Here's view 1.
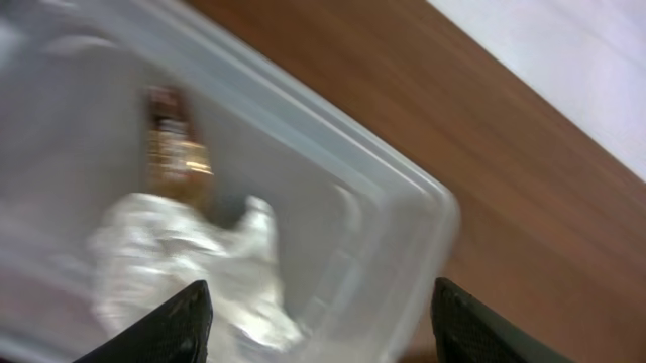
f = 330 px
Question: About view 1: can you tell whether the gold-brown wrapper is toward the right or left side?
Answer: left

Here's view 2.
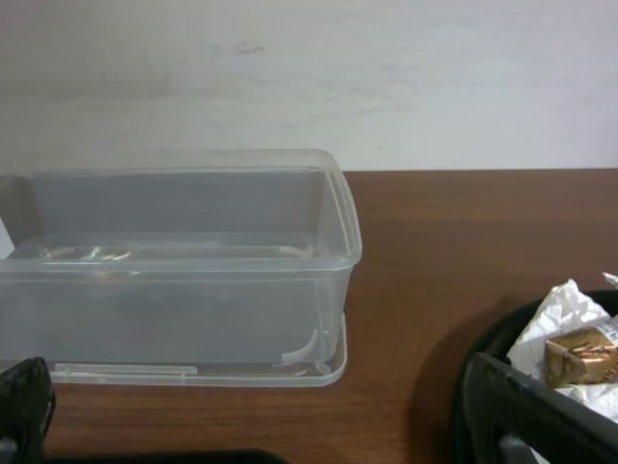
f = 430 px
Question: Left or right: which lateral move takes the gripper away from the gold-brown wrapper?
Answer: left

